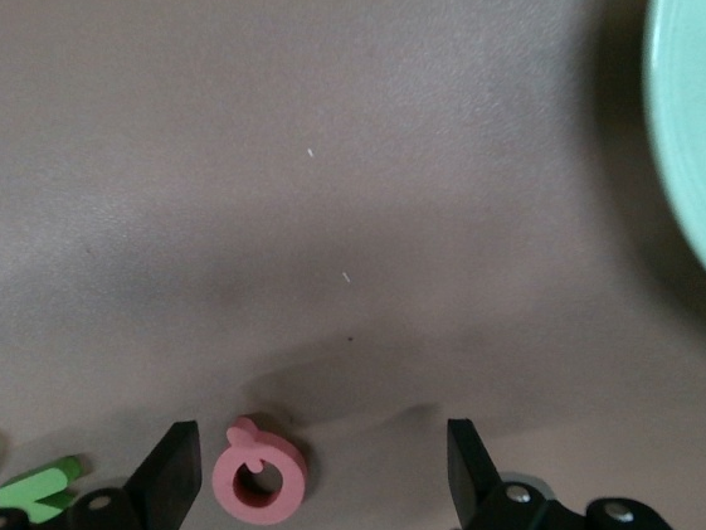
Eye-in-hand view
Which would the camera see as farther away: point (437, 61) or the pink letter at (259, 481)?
Checking point (437, 61) against the pink letter at (259, 481), the farther from the camera turns out to be the pink letter at (259, 481).

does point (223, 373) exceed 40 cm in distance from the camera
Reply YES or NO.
NO

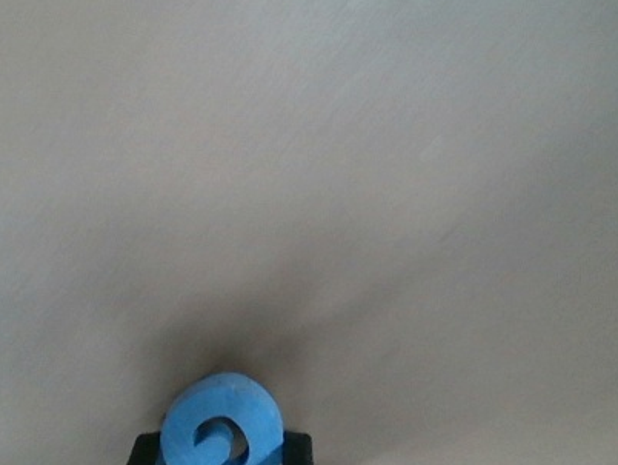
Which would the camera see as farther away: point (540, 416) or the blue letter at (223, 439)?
Checking point (540, 416) against the blue letter at (223, 439), the farther from the camera turns out to be point (540, 416).

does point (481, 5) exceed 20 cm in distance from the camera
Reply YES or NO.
NO

